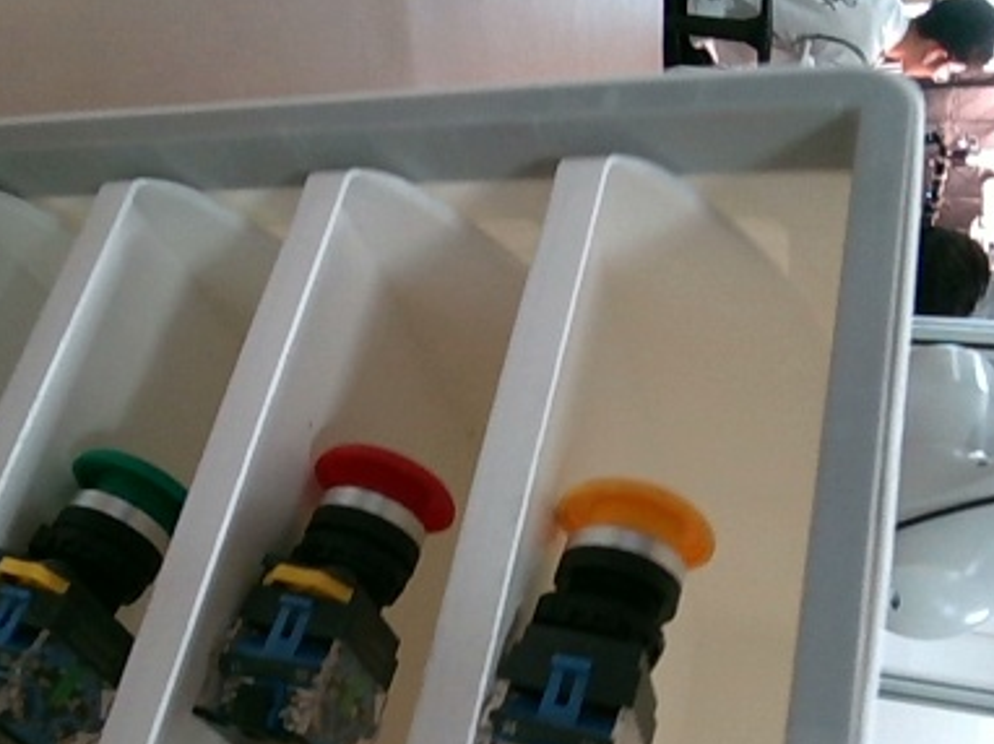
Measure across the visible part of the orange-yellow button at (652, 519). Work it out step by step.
Actual size ≈ 3.6 cm
Endpoints: (563, 494), (715, 538)
Size in pixels = √((715 - 563)² + (538 - 494)²) = 158 px
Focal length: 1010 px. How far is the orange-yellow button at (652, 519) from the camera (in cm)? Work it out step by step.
Distance from the camera = focal length · actual size / size in pixels = 1010 · 3.6 / 158 = 23.0 cm
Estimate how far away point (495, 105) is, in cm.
23.7
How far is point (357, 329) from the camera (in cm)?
26.7
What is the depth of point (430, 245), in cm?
26.8
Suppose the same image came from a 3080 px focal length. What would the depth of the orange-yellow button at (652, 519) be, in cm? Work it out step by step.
Distance from the camera = focal length · actual size / size in pixels = 3080 · 3.6 / 158 = 70.2 cm
